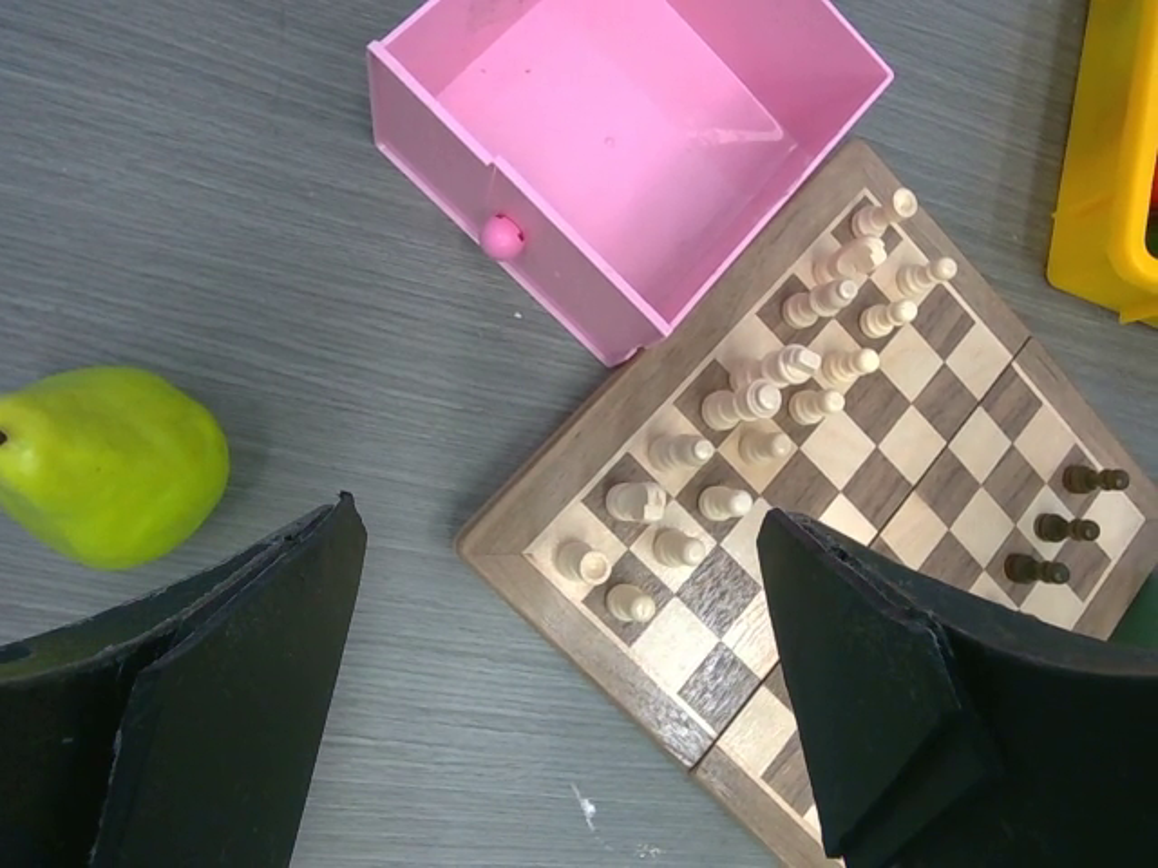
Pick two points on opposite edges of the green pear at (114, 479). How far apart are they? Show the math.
Physical span ≈ 6.9 cm
Edge pixels: (114, 367), (114, 568)
Span in the image = 568 - 367 = 201 px
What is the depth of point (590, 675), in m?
0.299
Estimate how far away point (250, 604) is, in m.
0.094
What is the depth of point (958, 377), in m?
0.360
